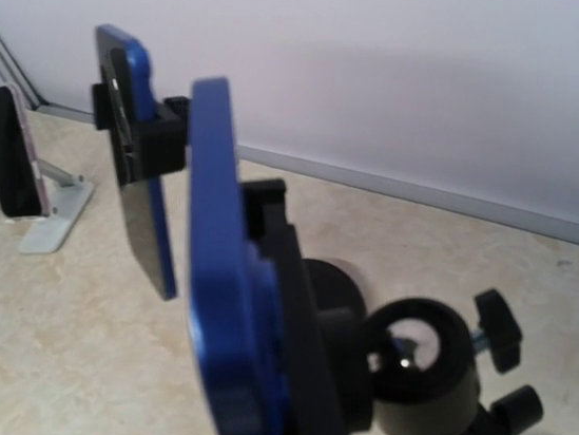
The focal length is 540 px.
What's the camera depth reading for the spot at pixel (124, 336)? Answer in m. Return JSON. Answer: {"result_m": 0.455}
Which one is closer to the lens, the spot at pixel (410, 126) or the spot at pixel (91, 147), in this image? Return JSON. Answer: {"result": "spot at pixel (410, 126)"}
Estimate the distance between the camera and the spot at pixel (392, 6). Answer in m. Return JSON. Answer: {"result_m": 0.371}
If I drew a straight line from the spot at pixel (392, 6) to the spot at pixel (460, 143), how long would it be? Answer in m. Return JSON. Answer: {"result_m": 0.126}
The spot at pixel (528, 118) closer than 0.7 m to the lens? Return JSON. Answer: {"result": true}
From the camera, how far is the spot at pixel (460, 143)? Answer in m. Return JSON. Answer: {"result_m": 0.428}
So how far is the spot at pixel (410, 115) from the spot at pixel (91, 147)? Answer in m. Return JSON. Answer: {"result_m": 0.471}
